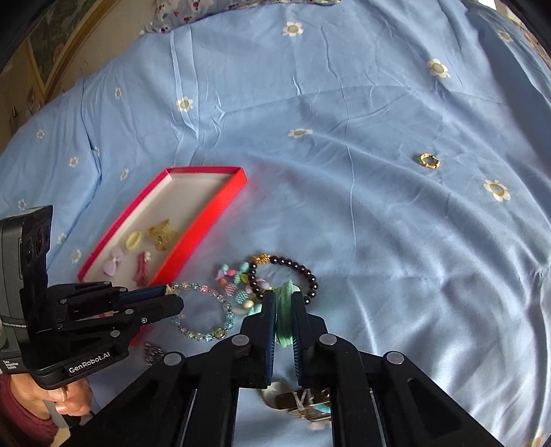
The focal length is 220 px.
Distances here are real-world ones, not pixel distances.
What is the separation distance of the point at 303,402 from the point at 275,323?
2.67 inches

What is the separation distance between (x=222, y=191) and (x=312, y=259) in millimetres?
154

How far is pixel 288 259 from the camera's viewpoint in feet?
0.68

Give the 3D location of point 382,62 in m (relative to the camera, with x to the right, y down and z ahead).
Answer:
(0.207, -0.326, 0.314)

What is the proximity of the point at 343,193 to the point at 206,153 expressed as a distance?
320mm

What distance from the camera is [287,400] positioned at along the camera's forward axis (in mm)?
112

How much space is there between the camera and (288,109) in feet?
1.35

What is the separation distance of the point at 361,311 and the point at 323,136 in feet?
0.92

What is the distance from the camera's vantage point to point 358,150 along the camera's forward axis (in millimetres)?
276

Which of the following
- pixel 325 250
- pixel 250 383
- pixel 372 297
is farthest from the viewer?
pixel 325 250

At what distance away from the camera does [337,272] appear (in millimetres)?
182

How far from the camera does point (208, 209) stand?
26.8 centimetres

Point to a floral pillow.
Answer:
[240, 1]

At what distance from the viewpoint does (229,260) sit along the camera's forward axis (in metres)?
0.23

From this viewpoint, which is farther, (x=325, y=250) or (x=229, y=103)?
(x=229, y=103)

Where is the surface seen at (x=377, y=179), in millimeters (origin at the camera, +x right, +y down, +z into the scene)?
(117, -52, 233)

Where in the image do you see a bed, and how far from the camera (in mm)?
(383, 216), 193 mm

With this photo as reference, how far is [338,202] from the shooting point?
0.23 m

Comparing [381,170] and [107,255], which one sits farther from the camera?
[107,255]
